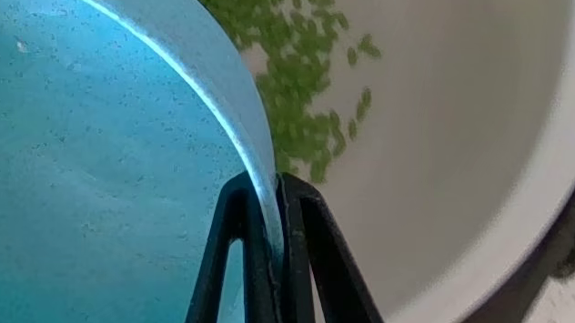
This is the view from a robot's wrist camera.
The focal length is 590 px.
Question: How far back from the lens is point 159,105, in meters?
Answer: Around 0.159 metres.

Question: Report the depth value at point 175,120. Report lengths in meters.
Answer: Around 0.160 metres.

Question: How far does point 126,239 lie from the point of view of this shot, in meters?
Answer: Around 0.171 metres.

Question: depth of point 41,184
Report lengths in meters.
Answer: Around 0.167 metres.

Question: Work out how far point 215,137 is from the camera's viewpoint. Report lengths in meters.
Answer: Around 0.160 metres.

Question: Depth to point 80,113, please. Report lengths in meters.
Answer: Around 0.163 metres.

